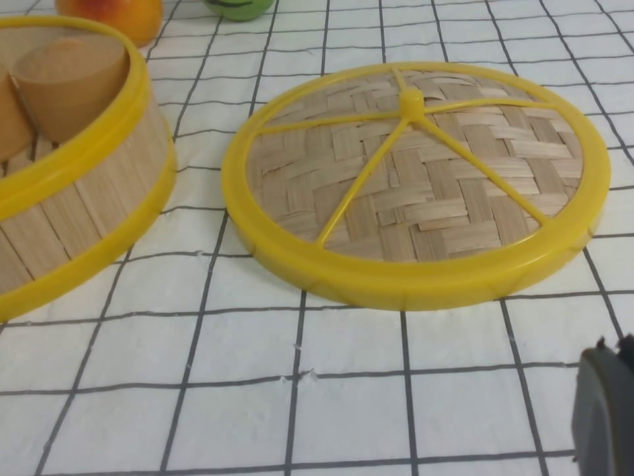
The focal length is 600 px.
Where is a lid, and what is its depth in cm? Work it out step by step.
Pixel: (476, 174)
Opposite edges: (246, 165), (583, 165)
Size in pixels = 583 − 246 = 337 px
Real size ≈ 18.9 cm
Distance from the camera = focal length × real size ÷ size in pixels = 600 × 18.9 ÷ 337 = 33.6 cm
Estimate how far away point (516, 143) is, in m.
0.33
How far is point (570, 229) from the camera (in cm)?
29.3
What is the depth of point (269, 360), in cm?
27.1
